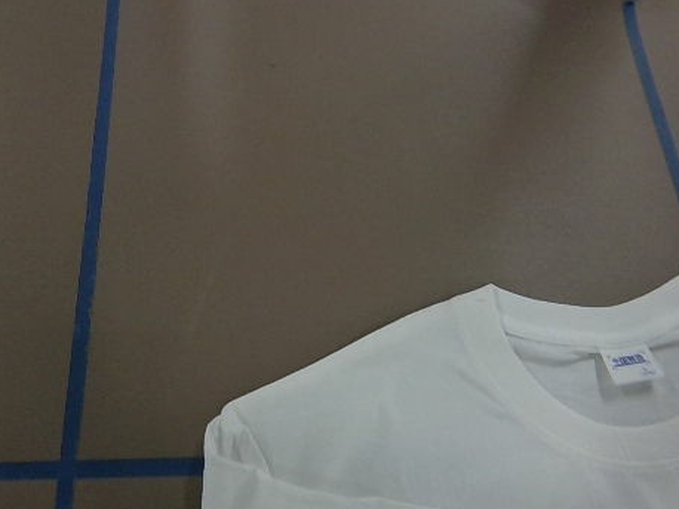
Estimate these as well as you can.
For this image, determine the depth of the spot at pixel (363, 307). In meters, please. 0.429
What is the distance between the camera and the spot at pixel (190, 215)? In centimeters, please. 44.8
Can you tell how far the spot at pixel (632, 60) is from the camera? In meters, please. 0.541
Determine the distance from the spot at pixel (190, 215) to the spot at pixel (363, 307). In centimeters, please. 12.8
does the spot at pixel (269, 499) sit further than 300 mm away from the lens yes
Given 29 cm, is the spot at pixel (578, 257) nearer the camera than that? no
